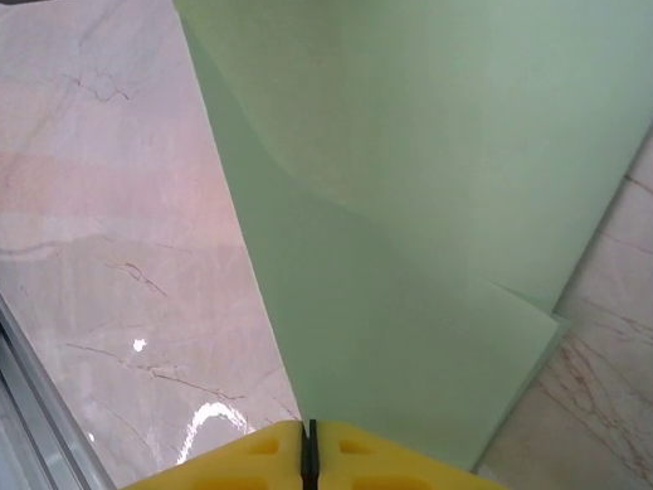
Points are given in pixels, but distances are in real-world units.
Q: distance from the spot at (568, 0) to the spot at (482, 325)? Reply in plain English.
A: Straight-line distance, the spot at (568, 0) to the spot at (482, 325): 5.9 cm.
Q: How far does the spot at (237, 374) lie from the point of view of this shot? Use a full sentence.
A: From the viewpoint of this photo, the spot at (237, 374) is 14.8 cm away.
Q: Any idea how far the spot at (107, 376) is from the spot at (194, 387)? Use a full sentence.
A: The distance from the spot at (107, 376) to the spot at (194, 387) is 6.7 cm.
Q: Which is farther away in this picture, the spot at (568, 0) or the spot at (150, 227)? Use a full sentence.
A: Between the spot at (568, 0) and the spot at (150, 227), the object deeper in the scene is the spot at (150, 227).
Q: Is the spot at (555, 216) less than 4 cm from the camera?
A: Nope.
